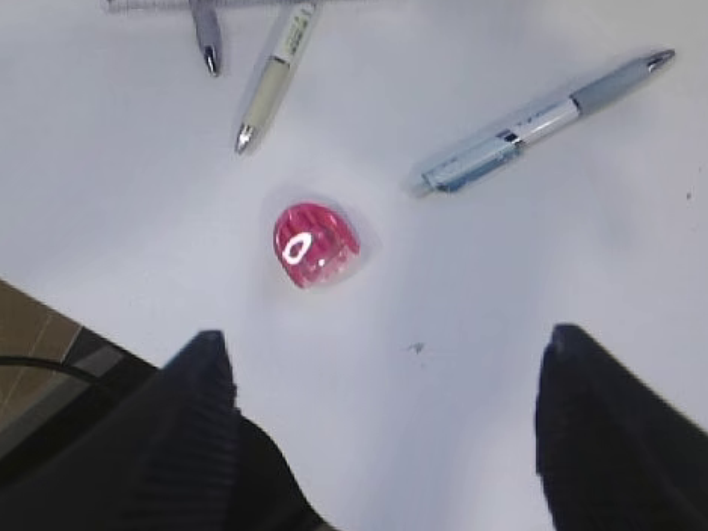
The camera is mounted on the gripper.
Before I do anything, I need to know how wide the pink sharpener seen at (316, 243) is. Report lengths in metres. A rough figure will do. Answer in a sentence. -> The pink sharpener seen at (316, 243) measures 0.04 metres across.
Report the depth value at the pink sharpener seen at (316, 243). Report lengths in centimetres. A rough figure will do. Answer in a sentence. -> The distance between the lens and the pink sharpener seen at (316, 243) is 37 centimetres.
